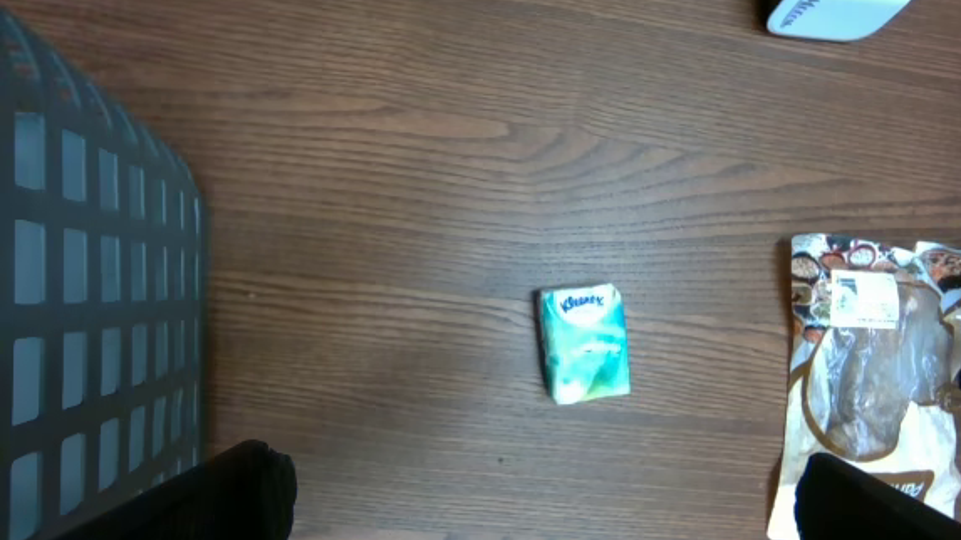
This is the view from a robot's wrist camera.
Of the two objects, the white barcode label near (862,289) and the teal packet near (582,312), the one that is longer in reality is the teal packet.
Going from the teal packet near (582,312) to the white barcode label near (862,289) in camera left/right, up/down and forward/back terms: 8.5 inches right, 0.6 inches up and 2.0 inches forward.
